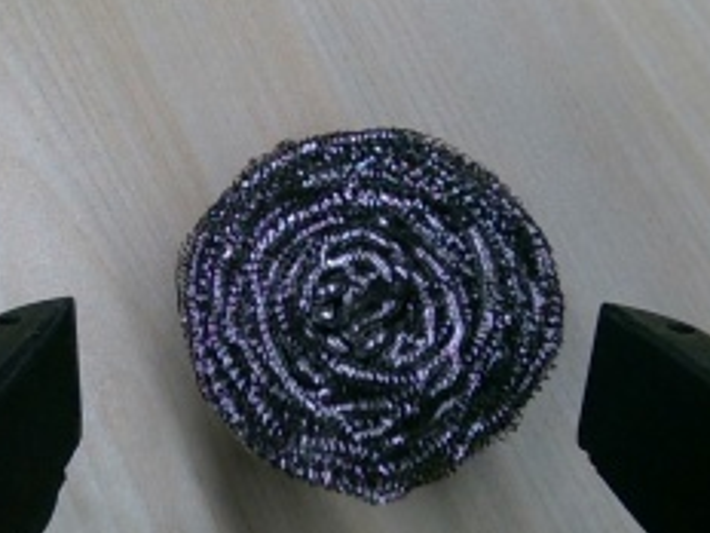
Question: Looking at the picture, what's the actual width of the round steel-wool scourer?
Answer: About 5.6 centimetres across.

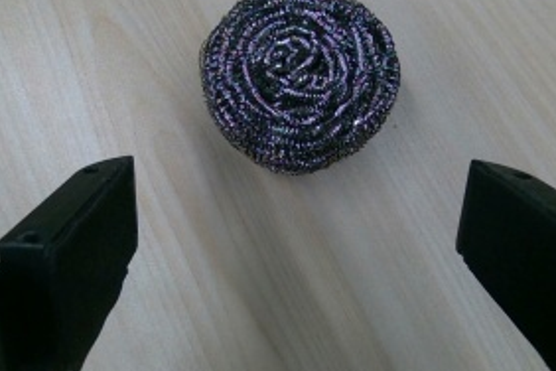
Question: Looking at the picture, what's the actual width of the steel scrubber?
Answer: About 5.8 centimetres across.

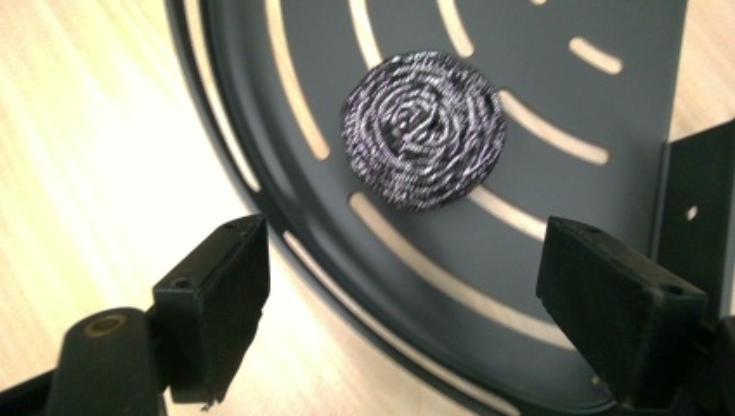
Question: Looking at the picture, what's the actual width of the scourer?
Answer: About 5.8 centimetres across.

